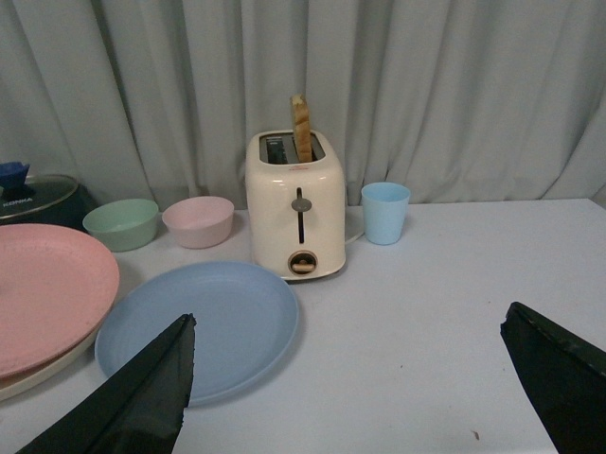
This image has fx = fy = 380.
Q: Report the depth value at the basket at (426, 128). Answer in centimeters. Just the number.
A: No basket in this image
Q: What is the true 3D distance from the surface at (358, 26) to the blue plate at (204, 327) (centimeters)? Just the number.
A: 47.7
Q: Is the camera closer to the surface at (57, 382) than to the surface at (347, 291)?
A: Yes
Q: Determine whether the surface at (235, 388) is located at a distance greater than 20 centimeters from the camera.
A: Yes
